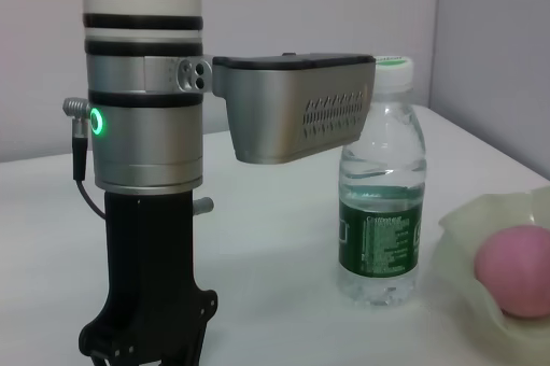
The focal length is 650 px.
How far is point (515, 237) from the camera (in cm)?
46.3
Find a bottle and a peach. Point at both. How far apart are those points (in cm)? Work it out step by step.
Bottle: at (380, 196), depth ≈ 45.3 cm
Peach: at (530, 269), depth ≈ 44.7 cm
Gap in the image plane ≈ 11.2 cm
Depth gap = 45.3 - 44.7 = 0.6 cm
Distance = sqrt(gap in the image plane^2 + depth gap^2) = sqrt(11.2^2 + 0.6^2) = 11.2 cm
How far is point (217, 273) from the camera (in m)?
0.56
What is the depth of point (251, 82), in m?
0.31
